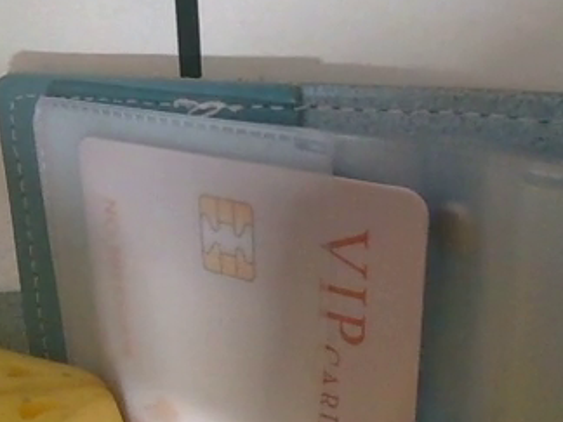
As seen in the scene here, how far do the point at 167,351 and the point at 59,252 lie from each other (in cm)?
2.6

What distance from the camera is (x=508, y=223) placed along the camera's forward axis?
77mm

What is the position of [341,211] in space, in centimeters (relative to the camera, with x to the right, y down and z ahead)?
(0.7, 0.0, 8.4)

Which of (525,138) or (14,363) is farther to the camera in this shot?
(14,363)

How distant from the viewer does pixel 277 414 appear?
97 millimetres

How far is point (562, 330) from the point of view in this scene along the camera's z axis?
0.250ft

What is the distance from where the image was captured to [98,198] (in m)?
0.105

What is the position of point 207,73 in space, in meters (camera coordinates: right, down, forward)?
(-0.010, -0.019, 0.097)

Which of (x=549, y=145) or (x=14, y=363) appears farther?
(x=14, y=363)

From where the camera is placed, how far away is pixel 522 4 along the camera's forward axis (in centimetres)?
7.3

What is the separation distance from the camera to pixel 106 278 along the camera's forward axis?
4.30 inches

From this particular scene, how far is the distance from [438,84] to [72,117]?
0.182 ft

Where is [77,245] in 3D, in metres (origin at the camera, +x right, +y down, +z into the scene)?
(-0.033, 0.006, 0.111)

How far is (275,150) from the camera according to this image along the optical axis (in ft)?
0.286

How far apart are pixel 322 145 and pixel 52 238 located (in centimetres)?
5.4

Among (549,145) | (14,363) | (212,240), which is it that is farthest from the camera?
(14,363)

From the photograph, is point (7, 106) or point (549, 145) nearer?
point (549, 145)

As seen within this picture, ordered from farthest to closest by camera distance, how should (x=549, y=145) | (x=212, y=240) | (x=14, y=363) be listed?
(x=14, y=363)
(x=212, y=240)
(x=549, y=145)

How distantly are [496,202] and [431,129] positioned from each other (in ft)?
0.036

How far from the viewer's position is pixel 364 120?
0.272 feet

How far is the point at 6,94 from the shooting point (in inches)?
4.48
